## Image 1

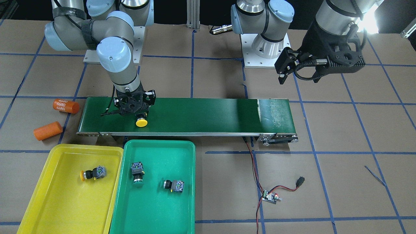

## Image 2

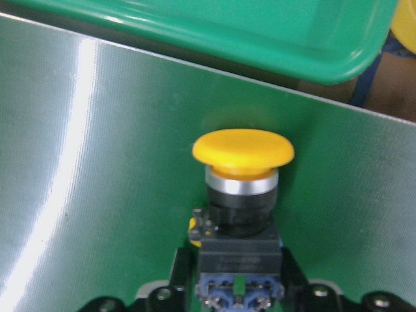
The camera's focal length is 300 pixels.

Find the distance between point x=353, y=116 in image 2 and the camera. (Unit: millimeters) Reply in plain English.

Point x=353, y=116 in image 2 is at a depth of 133 mm.

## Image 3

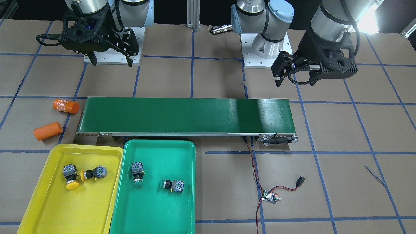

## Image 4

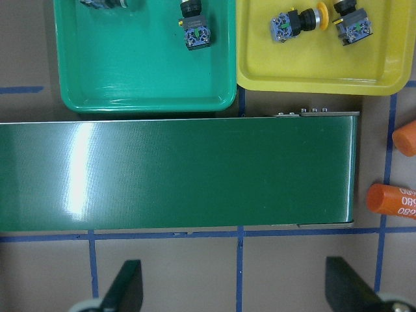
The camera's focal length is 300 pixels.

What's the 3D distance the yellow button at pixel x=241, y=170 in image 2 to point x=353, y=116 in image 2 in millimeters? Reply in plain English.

Taking depth into account, the yellow button at pixel x=241, y=170 in image 2 and point x=353, y=116 in image 2 are 58 mm apart.

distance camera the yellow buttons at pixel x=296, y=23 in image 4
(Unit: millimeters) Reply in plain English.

The camera sees the yellow buttons at pixel x=296, y=23 in image 4 at a depth of 419 mm.

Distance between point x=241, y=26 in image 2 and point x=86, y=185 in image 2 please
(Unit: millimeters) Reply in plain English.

Point x=241, y=26 in image 2 and point x=86, y=185 in image 2 sit about 130 mm from each other.

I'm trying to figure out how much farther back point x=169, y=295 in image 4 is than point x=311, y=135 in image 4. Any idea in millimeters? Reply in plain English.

The depth gap between point x=311, y=135 in image 4 and the farther point x=169, y=295 in image 4 is 106 mm.

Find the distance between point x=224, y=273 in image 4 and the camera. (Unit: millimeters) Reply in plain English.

In camera coordinates, point x=224, y=273 in image 4 has a depth of 507 mm.

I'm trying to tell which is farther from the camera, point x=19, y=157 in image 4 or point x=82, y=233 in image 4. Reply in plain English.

Of the two, point x=19, y=157 in image 4 and point x=82, y=233 in image 4, the farther is point x=82, y=233 in image 4.

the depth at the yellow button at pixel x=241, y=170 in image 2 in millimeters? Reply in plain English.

The yellow button at pixel x=241, y=170 in image 2 lies at roughly 119 mm from the camera.

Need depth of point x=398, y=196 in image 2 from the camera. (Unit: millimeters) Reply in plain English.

The camera sees point x=398, y=196 in image 2 at a depth of 141 mm.

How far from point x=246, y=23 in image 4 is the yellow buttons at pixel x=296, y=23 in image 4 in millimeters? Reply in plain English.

The actual distance between the yellow buttons at pixel x=296, y=23 in image 4 and point x=246, y=23 in image 4 is close to 72 mm.

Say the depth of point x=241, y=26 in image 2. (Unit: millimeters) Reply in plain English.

From where the picture was taken, point x=241, y=26 in image 2 is about 186 mm away.

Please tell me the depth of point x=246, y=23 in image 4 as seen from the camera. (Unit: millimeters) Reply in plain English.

Point x=246, y=23 in image 4 is at a depth of 442 mm.

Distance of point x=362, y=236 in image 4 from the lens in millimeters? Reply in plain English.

The camera is separated from point x=362, y=236 in image 4 by 506 mm.

